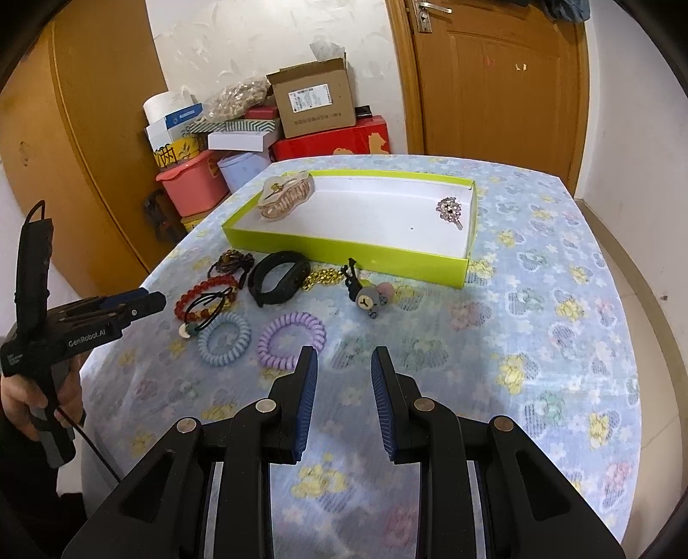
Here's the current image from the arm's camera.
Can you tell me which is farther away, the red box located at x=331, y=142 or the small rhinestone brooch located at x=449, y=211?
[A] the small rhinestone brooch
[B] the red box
[B]
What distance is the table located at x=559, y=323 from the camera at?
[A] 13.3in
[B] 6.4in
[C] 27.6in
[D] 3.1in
[B]
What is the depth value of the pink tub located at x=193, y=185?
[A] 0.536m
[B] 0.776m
[B]
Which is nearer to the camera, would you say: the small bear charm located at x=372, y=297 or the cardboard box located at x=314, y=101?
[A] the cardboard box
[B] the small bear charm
[B]
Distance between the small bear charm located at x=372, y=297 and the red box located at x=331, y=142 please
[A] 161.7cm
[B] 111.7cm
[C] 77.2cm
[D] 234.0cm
[C]
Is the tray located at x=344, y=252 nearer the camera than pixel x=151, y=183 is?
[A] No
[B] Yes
[B]
